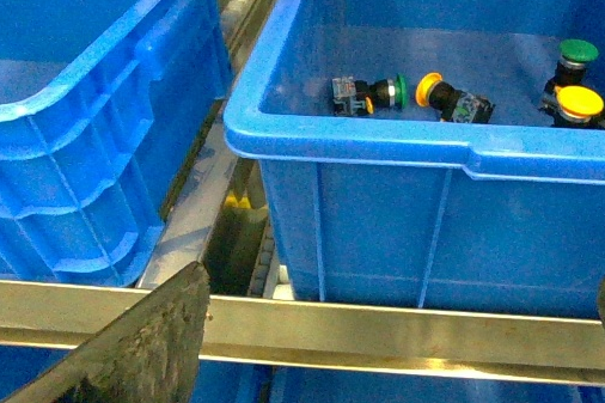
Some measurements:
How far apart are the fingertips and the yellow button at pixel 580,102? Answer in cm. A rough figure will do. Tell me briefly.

The gap is 40 centimeters.

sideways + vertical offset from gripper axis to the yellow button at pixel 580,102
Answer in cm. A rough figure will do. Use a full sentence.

It's 20 centimeters right and 9 centimeters down in the gripper's frame.

